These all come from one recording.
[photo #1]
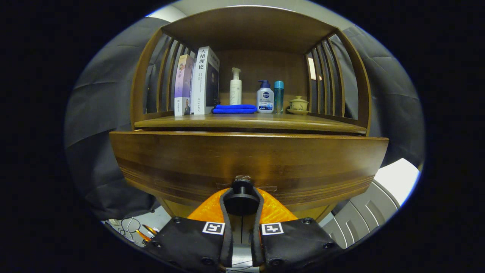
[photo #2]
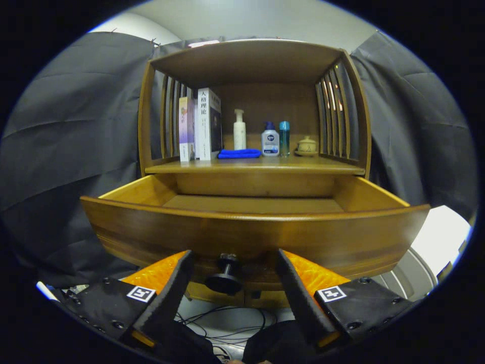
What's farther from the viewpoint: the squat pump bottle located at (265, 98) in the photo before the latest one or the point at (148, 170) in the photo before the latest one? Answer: the squat pump bottle located at (265, 98) in the photo before the latest one
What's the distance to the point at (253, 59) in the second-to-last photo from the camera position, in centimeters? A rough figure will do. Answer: 44 cm
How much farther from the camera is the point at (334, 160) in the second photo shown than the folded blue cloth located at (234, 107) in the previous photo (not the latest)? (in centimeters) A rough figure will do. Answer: 8 cm
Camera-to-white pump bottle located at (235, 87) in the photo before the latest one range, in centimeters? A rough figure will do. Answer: 39 cm
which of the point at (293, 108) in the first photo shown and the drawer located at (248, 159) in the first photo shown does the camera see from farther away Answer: the point at (293, 108) in the first photo shown
